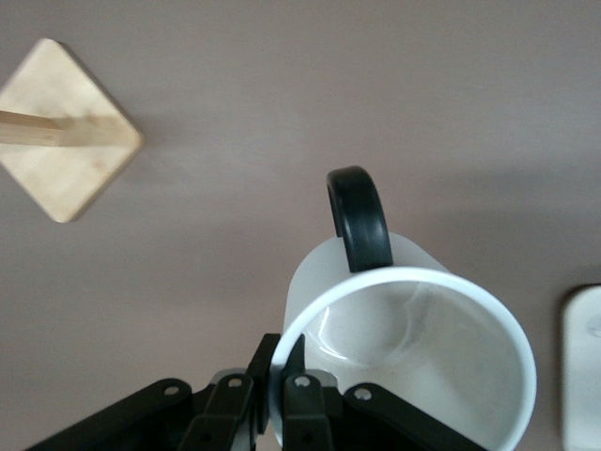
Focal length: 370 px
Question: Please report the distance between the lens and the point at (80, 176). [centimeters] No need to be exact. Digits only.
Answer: 44

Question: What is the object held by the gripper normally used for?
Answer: Drinking hot beverages

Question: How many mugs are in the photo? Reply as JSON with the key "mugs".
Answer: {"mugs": 1}

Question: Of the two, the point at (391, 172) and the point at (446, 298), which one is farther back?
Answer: point at (391, 172)

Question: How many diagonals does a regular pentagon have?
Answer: A regular pentagon has five diagonals.

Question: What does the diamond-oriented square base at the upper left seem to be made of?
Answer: It seems to be made of light-coloured wood.

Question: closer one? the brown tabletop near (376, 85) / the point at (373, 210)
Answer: point at (373, 210)

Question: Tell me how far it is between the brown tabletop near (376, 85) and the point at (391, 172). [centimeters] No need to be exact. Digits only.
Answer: 9

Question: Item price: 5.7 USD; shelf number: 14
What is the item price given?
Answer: 5.7 USD

